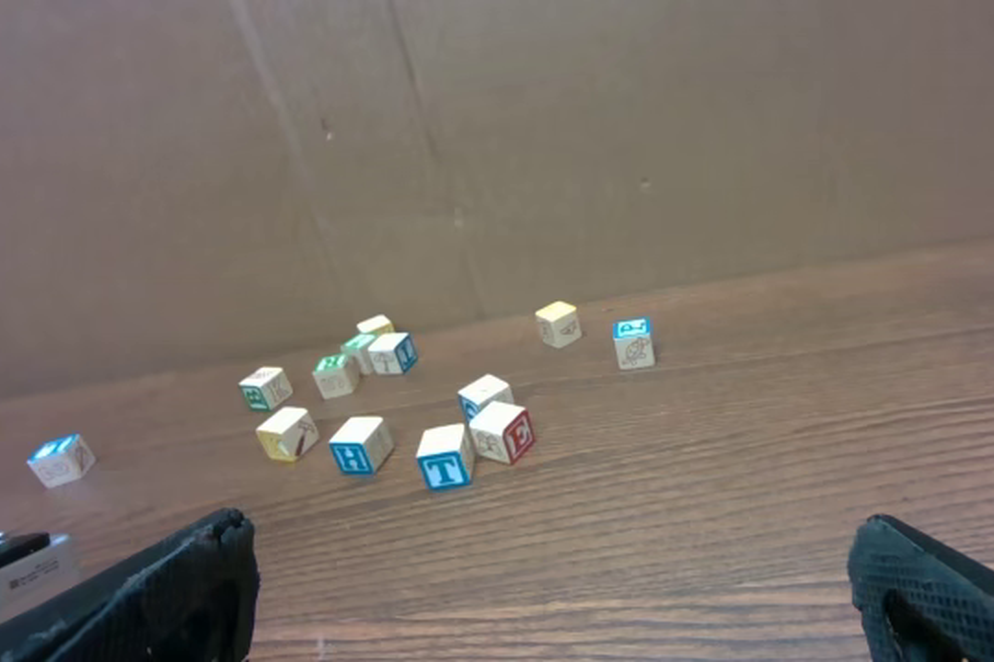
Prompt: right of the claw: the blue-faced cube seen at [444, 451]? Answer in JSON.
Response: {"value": false}

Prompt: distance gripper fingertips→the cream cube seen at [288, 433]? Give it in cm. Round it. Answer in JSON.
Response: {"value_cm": 44}

